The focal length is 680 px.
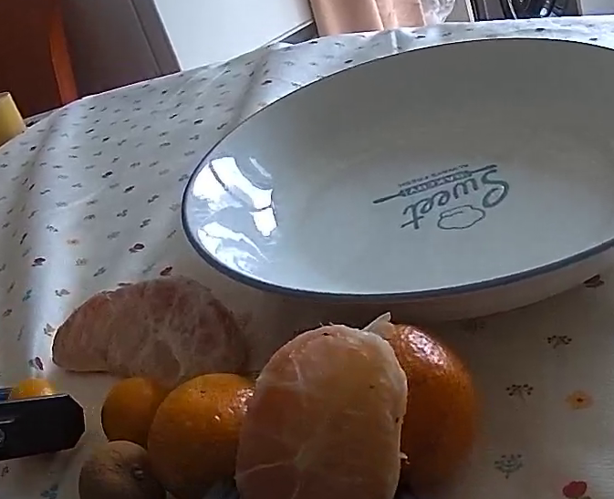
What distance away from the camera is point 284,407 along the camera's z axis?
125 mm

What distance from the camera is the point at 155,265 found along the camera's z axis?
0.31m

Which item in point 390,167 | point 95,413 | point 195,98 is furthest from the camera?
point 195,98

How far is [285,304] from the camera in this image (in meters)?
0.26

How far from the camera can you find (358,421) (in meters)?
0.12

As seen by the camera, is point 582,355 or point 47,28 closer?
point 582,355

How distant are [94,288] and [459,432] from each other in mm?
212

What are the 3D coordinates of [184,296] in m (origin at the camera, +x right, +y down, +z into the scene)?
(-0.044, 0.017, 0.241)

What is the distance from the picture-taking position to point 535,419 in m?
0.18

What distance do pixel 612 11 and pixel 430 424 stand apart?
2489 mm

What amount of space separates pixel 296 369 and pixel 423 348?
4.2 cm

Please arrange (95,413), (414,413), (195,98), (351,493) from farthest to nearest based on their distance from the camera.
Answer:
(195,98) > (95,413) > (414,413) > (351,493)

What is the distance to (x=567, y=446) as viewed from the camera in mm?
166

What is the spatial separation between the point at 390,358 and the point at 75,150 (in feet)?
1.40

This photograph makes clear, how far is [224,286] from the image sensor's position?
10.88 inches

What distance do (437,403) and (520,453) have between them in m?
0.04

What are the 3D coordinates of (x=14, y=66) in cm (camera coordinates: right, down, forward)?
(-52.2, -34.1, 111.6)

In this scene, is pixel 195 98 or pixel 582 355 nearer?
pixel 582 355

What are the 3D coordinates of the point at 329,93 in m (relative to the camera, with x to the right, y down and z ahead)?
(0.011, -0.079, 0.337)

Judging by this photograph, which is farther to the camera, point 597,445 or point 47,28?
point 47,28

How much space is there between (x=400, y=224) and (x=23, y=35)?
106.3 centimetres

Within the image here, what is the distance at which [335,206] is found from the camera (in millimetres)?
296

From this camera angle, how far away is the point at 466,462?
0.17m
